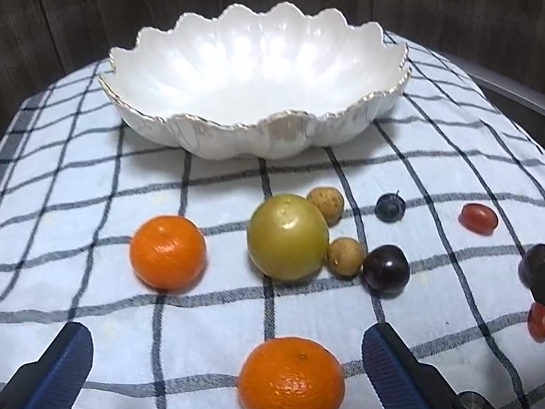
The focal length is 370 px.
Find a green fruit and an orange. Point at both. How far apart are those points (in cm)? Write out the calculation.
Green fruit: pixel (288, 233), depth ≈ 18.9 cm
Orange: pixel (291, 386), depth ≈ 13.5 cm
Difference in the image plane ≈ 6.1 cm
Depth difference = 18.9 − 13.5 = 5.4 cm
Total distance = √(difference in the image plane² + depth difference²) = √(6.1² + 5.4²) = 8.1 cm
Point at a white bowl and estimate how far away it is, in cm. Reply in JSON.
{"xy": [278, 83], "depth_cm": 36.9}
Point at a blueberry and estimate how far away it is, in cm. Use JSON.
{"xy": [390, 206], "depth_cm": 22.6}
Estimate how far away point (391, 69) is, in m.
0.286
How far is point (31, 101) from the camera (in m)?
0.422
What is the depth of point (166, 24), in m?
0.693
